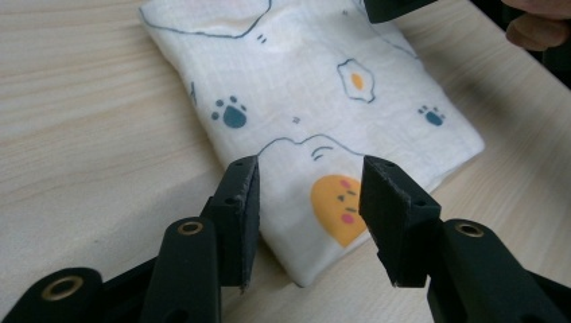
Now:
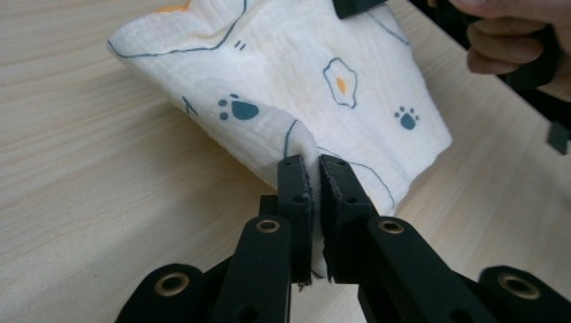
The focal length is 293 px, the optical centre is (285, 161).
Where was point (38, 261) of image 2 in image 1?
[26, 216]
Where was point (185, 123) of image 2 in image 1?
hidden
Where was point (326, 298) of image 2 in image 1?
[376, 298]
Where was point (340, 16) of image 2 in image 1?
moved
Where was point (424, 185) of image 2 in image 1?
[484, 178]
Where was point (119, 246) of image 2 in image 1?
[127, 209]
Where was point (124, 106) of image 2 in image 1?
[147, 53]
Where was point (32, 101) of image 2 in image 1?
[42, 35]
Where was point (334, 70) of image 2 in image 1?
moved
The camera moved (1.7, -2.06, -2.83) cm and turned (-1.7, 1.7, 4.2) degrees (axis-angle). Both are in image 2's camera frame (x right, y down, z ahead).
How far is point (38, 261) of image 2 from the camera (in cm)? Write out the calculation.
Same point in image 1: (26, 216)
Lens distortion: small
Corrected for the turn = (26, 216) rotated by (1.7, -1.7, -4.2) degrees = (16, 228)
Disparity in y = 228 − 261 = -33 px
Pixels from centre = 228 − 161 = 67 px
Depth = (focal length × move down − pixels from centre × move ahead) / disparity = (293 × (-2.06) − 67 × (-2.83)) / (-33) = (-603.58 − (-189.61)) / (-33) = -413.97 / (-33) = 12.5 cm
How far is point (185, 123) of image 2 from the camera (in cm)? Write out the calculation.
Same point in image 1: hidden, so can't triangulate
Depth ≈ 17.5 cm
